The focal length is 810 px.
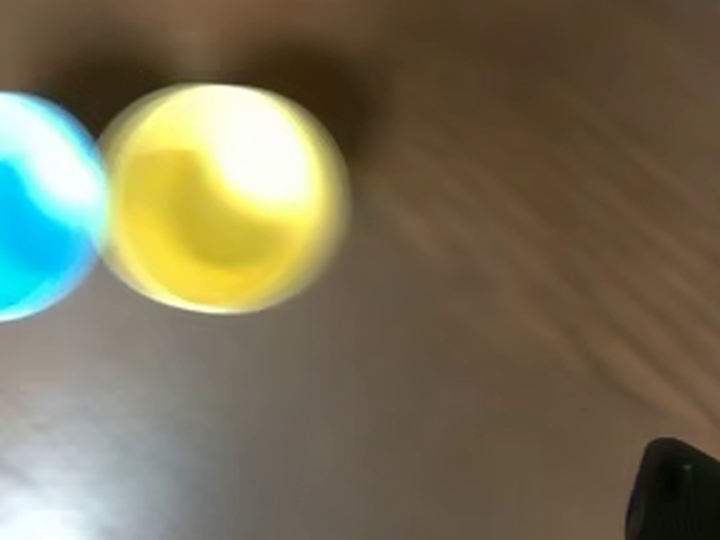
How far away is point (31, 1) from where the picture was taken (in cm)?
33.9

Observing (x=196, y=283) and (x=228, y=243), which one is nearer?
(x=196, y=283)

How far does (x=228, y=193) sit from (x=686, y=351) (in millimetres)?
205

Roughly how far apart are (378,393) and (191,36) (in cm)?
17.6

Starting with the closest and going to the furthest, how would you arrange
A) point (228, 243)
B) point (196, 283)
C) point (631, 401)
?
point (196, 283) < point (228, 243) < point (631, 401)

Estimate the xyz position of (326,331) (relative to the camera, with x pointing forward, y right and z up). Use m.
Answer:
(0.356, -0.016, -0.026)

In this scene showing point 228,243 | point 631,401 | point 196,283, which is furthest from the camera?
point 631,401

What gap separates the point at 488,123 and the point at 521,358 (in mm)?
102

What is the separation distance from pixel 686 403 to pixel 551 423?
2.25 inches

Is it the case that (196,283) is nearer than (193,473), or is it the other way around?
(196,283)

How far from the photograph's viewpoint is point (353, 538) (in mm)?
359

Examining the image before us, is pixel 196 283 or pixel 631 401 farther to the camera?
pixel 631 401

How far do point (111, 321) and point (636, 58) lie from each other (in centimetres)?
25.6

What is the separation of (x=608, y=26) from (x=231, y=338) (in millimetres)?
214

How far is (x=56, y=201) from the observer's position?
337mm

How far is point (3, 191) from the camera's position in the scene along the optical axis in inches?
12.80

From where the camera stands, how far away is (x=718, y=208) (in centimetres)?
37.4

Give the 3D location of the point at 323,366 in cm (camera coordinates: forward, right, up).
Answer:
(35.6, -1.7, -4.1)

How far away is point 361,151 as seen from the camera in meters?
0.357

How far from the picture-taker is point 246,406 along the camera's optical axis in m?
0.353

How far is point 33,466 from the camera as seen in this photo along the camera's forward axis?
1.125 feet

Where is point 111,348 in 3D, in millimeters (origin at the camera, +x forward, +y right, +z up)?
(346, -109, -35)

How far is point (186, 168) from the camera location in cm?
33.6
